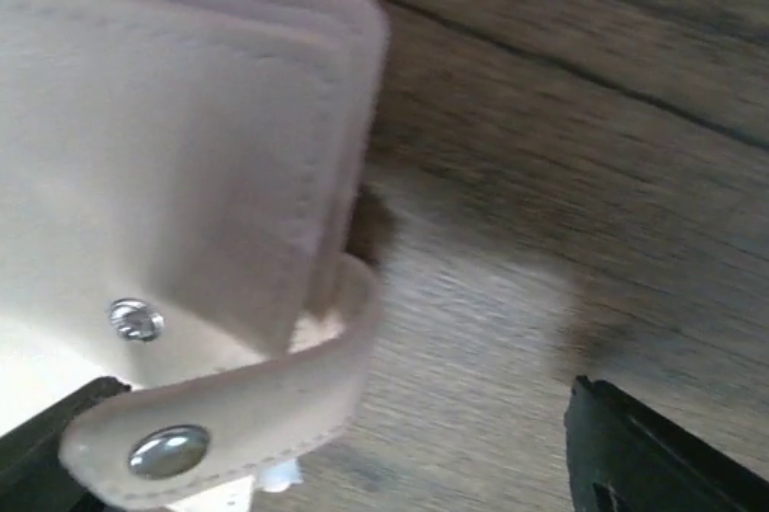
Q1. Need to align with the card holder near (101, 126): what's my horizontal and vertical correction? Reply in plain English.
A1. Shift it 3.4 cm to the left and 4.7 cm up.

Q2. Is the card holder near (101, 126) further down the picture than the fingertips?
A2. No.

